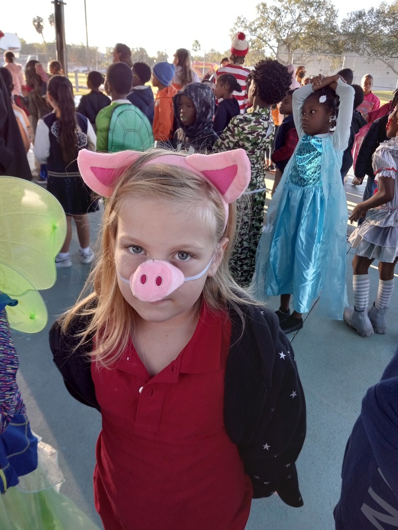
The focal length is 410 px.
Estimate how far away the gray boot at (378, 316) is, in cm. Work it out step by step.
Opposite edges: (373, 303), (383, 334)
Physical span ~ 19.4 cm
Span in the image = sqrt((383 - 373)**2 + (334 - 303)**2) = 33 px
Depth = focal length * physical span / span in the image = 410 * 19.4 / 33 = 241.0 cm
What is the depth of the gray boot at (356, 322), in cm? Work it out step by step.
Opposite edges: (344, 322), (371, 322)
Physical span ~ 15.4 cm
Span in the image = 371 - 344 = 27 px
Depth = focal length * physical span / span in the image = 410 * 15.4 / 27 = 233.9 cm
